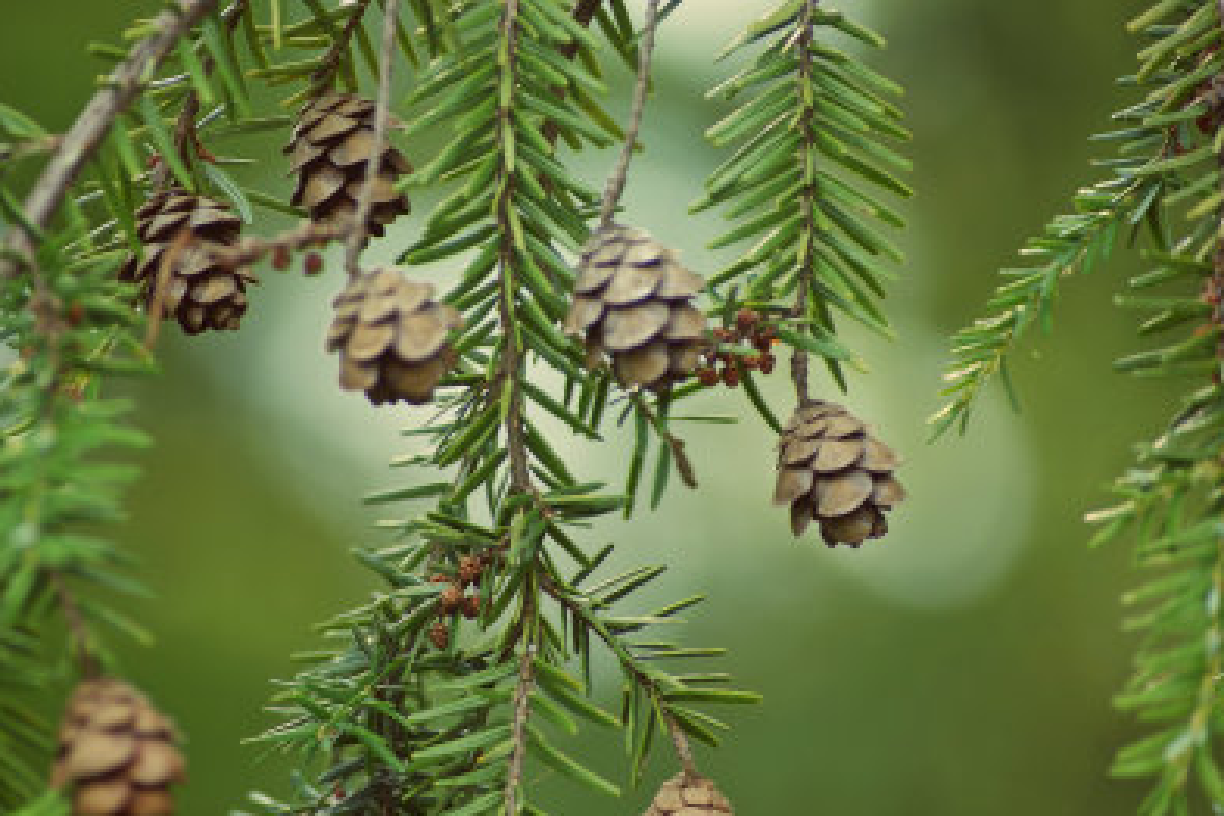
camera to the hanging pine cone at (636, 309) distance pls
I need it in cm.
24.2 cm

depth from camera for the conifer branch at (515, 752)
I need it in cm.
25.8 cm

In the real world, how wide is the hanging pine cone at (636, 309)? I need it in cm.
1.8 cm

